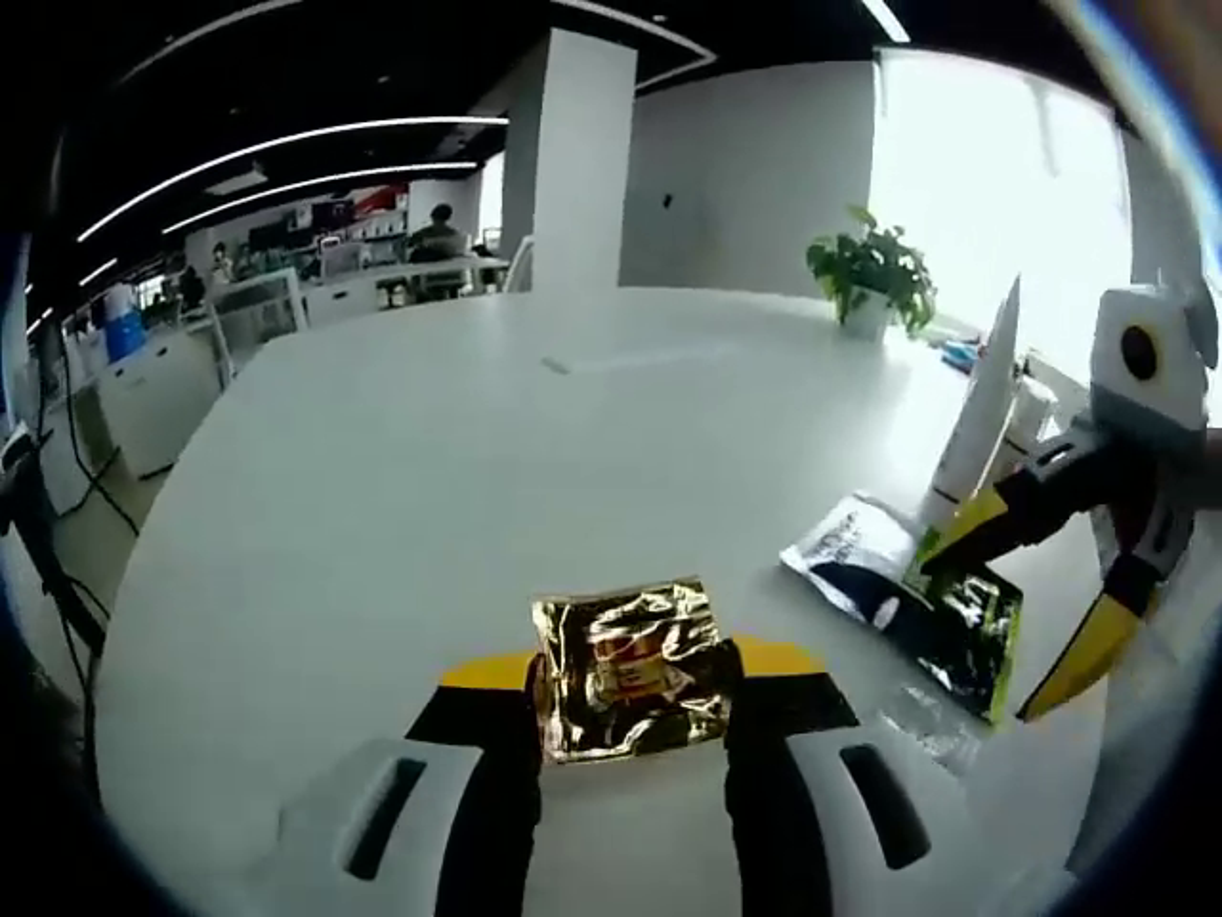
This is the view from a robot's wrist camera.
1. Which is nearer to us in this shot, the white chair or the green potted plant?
green potted plant
